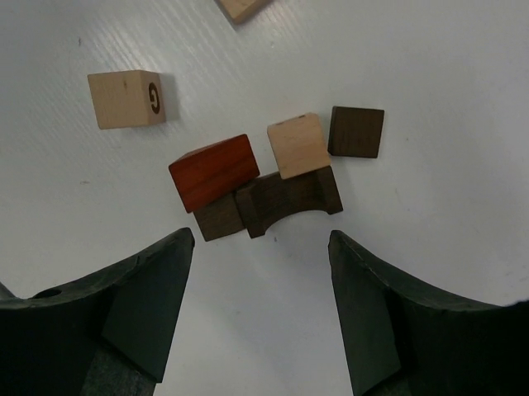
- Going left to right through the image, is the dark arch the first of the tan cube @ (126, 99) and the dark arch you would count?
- no
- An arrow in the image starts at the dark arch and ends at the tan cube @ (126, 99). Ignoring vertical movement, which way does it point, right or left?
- left
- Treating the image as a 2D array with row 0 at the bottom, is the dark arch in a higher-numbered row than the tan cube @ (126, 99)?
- no
